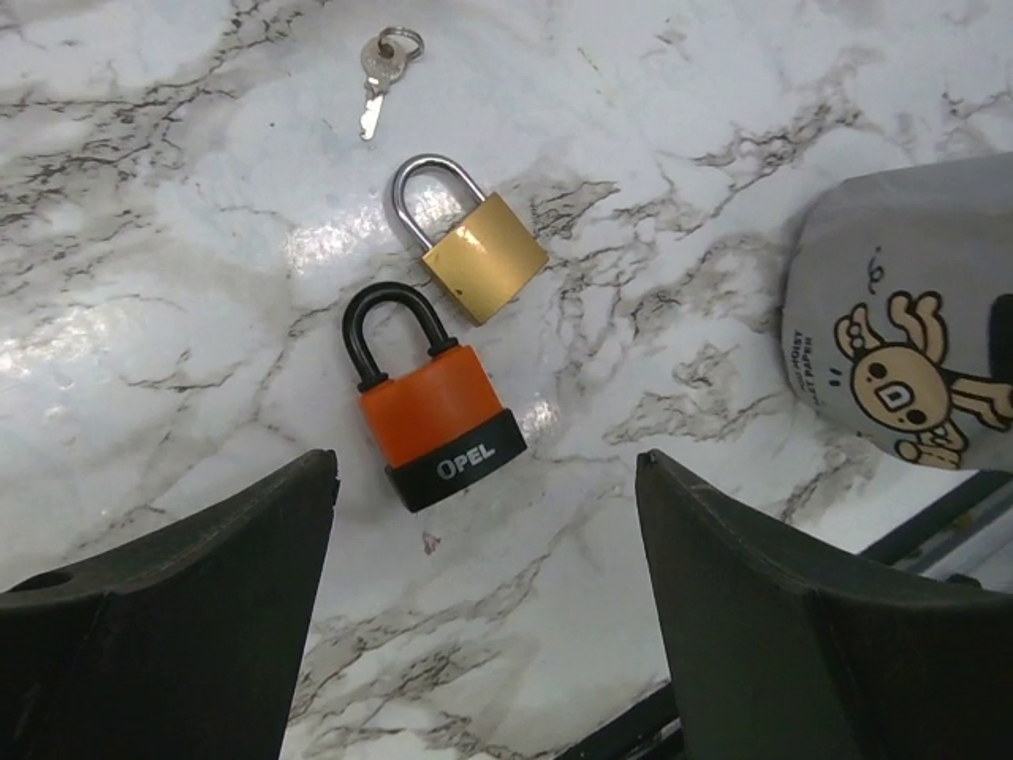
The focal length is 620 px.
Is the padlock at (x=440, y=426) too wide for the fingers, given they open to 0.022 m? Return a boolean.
True
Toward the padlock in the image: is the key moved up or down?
down
